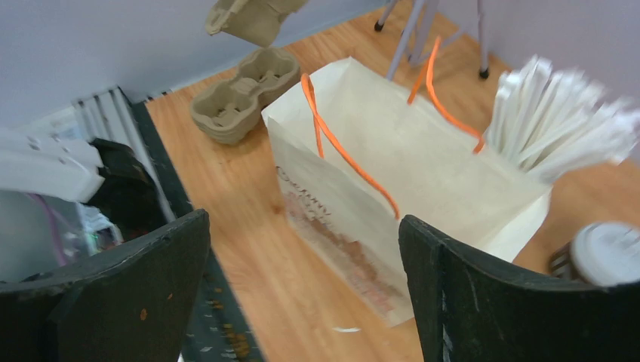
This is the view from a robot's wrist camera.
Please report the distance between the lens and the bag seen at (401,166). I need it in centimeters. 36.4cm
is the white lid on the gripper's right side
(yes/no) yes
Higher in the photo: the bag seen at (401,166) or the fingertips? the bag seen at (401,166)
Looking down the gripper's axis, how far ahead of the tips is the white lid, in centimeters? 11.1cm
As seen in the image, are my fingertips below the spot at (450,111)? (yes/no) yes
